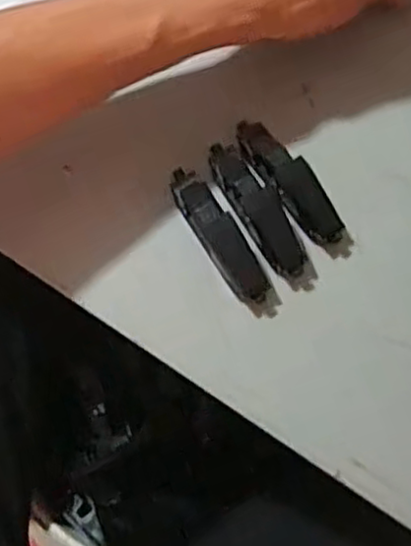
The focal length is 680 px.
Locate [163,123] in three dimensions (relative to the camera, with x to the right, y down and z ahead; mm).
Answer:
(-24, -84, 375)

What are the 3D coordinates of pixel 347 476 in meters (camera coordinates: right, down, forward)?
(0.071, 0.101, 0.343)

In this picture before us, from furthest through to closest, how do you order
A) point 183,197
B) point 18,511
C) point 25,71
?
point 18,511
point 183,197
point 25,71

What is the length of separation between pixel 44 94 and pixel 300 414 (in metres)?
0.20

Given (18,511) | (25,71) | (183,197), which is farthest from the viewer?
(18,511)

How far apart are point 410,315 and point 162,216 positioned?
5.60 inches

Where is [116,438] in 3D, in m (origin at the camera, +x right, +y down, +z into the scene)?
(-0.069, 0.129, 0.544)

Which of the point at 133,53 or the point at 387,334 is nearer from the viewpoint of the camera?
the point at 133,53

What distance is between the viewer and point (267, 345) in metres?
0.35

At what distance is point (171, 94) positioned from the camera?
1.240 feet

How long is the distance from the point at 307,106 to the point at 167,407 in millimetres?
280

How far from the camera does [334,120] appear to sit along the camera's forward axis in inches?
14.84

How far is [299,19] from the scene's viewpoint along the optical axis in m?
0.34

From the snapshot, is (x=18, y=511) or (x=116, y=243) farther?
(x=18, y=511)

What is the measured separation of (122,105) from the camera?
1.237ft

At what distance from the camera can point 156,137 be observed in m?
0.37

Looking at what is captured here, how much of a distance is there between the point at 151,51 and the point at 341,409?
20.2 cm

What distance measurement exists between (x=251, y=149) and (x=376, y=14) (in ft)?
0.38

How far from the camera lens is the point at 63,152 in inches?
14.67

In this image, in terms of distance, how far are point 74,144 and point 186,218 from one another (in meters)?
0.08

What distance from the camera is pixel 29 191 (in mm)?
371

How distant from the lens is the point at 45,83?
0.30 meters

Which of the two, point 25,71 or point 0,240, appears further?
point 0,240
